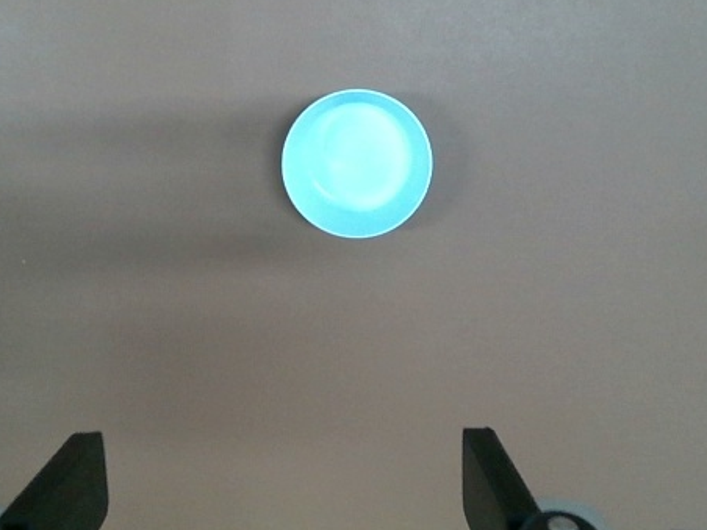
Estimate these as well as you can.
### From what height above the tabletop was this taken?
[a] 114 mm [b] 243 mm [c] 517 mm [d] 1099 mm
[c] 517 mm

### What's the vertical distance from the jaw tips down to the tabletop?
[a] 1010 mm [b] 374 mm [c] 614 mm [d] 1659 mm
[b] 374 mm

